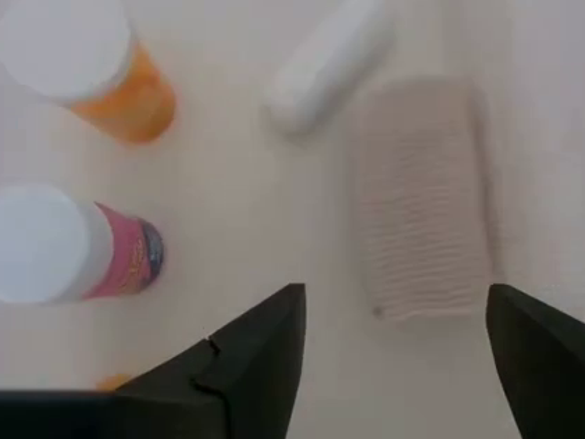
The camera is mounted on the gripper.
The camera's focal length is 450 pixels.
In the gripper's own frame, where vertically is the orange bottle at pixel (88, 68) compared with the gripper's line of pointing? 5.4 cm up
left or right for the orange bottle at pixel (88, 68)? left
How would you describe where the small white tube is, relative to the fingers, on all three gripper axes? 1.8 cm left, then 5.9 cm up, then 13.2 cm forward
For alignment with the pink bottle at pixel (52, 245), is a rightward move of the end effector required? no
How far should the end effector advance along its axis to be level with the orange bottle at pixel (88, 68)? 7.2 cm
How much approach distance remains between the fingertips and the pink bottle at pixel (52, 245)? 3.7 cm
